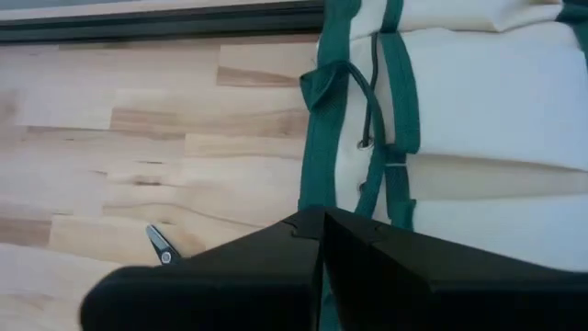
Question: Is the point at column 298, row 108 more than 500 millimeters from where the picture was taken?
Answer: No

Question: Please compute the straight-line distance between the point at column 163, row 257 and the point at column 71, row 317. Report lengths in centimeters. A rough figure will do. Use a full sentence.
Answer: Between the point at column 163, row 257 and the point at column 71, row 317, the distance is 13 centimeters.

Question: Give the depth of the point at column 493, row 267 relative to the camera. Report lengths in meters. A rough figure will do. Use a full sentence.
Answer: The point at column 493, row 267 lies at roughly 0.05 meters from the camera.

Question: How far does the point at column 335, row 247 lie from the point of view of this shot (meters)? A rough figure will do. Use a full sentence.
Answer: The camera sees the point at column 335, row 247 at a depth of 0.08 meters.

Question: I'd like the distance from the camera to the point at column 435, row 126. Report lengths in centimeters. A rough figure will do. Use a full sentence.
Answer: In this image, the depth of the point at column 435, row 126 is roughly 13 centimeters.

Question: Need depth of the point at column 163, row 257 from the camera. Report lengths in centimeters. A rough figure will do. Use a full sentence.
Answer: The distance between the lens and the point at column 163, row 257 is 27 centimeters.

